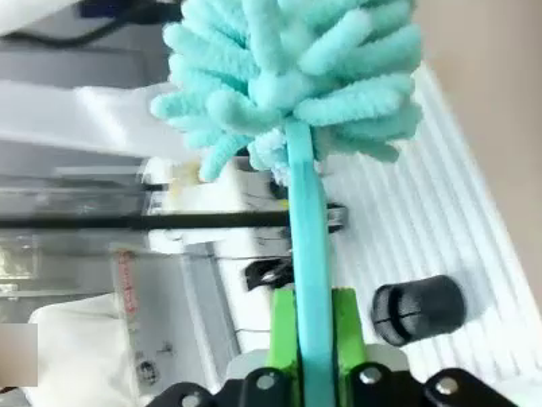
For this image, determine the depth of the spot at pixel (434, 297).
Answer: Depth: 57.5 centimeters.
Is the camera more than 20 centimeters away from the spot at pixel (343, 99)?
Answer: No.
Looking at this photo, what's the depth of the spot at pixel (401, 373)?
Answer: About 11.7 centimeters.
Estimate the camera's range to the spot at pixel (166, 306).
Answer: 106.7 centimeters, roughly.
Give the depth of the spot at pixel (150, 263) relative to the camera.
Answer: 109.0 centimeters from the camera.
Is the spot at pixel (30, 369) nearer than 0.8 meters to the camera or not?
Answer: No.
